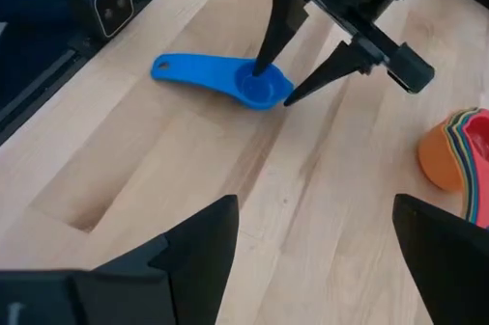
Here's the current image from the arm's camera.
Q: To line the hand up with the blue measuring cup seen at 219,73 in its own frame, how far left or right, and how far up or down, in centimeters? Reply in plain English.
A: Aligning the claw with the blue measuring cup seen at 219,73 in the end effector's frame takes 7.0 cm to the left and 2.4 cm up.
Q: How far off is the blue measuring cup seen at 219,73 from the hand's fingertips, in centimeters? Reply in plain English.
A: From the fingertips, the distance to the blue measuring cup seen at 219,73 comes to 21.3 cm.
